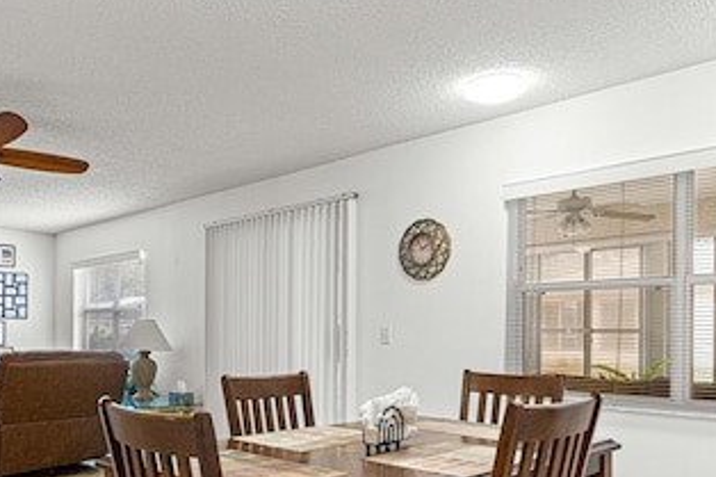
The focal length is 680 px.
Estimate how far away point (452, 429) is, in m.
2.705
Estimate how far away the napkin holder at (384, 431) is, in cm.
222.8
